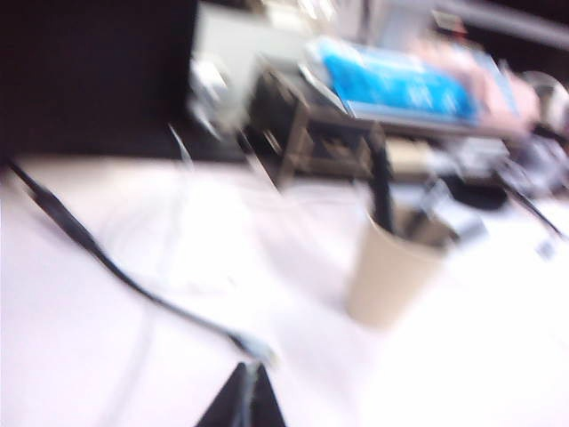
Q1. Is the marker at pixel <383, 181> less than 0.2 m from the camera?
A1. nope

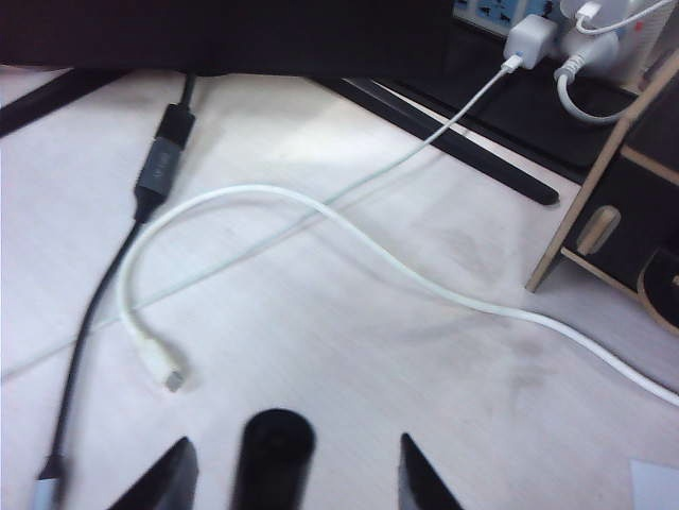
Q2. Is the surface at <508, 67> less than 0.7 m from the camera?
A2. yep

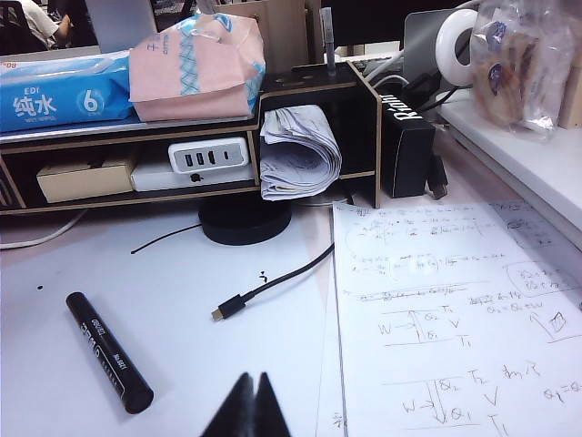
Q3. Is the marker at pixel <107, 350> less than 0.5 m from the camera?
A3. yep

